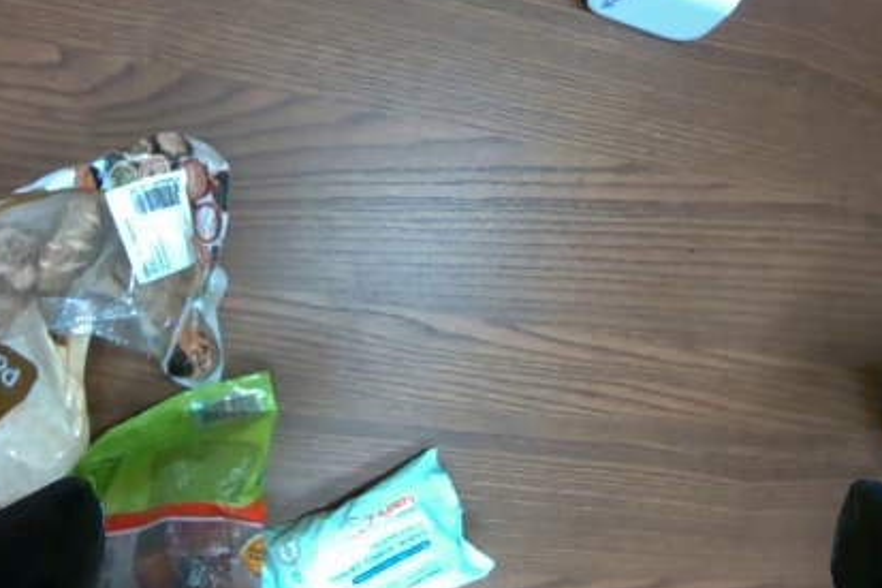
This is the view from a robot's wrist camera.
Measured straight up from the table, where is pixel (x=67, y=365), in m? roughly 0.049 meters
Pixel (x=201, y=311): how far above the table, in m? roughly 0.030 meters
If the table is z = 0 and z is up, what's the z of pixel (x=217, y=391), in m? roughly 0.016 meters
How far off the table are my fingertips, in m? roughly 0.340 meters
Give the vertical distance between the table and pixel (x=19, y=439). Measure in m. roughly 0.041 meters
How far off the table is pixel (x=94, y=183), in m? roughly 0.060 meters
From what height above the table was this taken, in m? roughly 0.433 meters
